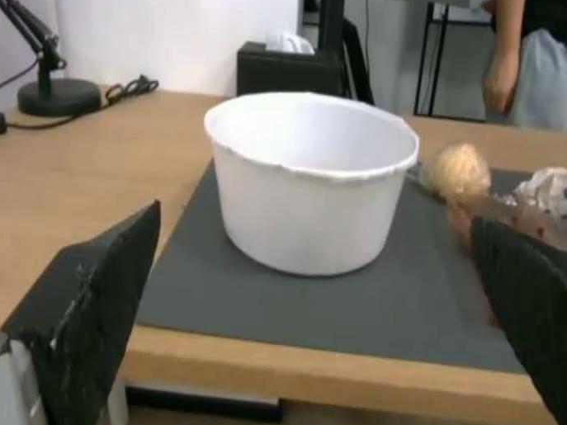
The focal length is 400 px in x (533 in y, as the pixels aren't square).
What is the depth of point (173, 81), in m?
0.921
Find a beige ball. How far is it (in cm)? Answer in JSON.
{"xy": [455, 173], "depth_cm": 52.2}
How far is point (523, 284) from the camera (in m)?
0.097
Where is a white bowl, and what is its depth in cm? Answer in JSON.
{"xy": [300, 175], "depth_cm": 33.8}
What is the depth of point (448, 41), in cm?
292.4
